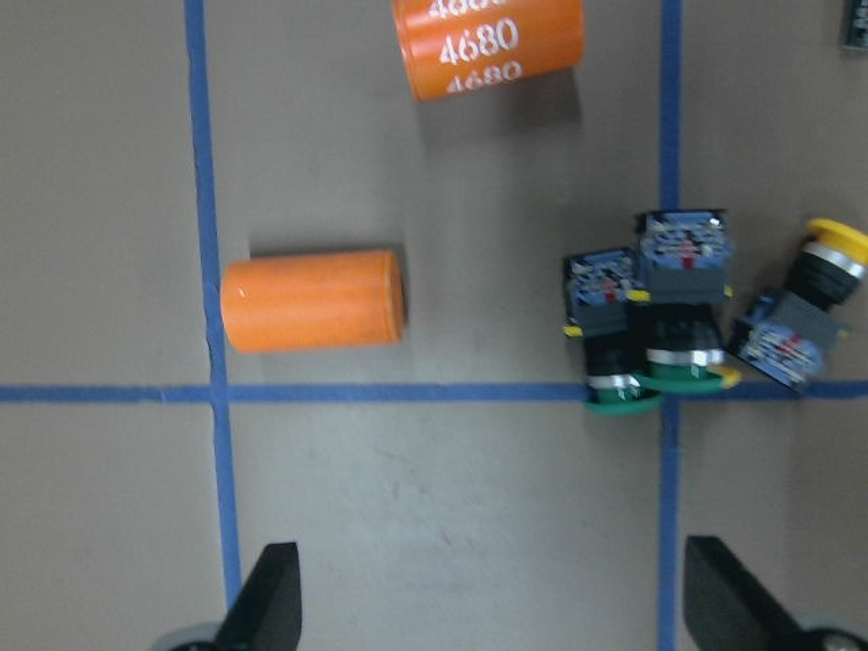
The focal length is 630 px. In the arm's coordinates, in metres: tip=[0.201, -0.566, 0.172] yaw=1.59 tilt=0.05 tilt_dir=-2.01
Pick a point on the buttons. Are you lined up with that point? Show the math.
Buttons: pixel (673, 319)
Where the gripper would land: (477, 404)
Offset right in the picture ~ 0.085 m
Offset up in the picture ~ 0.049 m
Picture right, in the arm's axes = (cos(yaw), sin(yaw)) = (cos(1.59), sin(1.59)) = (-0.019, 1.000)
Picture up, in the arm's axes = (-sin(yaw), cos(yaw)) = (-1.000, -0.019)
Move = offset right * picture right + offset up * picture up = 0.085 * (-0.019, 1.000) + 0.049 * (-1.000, -0.019) = (-0.051, 0.084) m
Goal = tip + move = (0.201, -0.566) + (-0.051, 0.084) = (0.150, -0.482) m
Distance to move = sqrt((-0.051)**2 + 0.084**2) = 0.098 m
Lined up (within 0.02 m)? 0.098 >= 0.02, so no
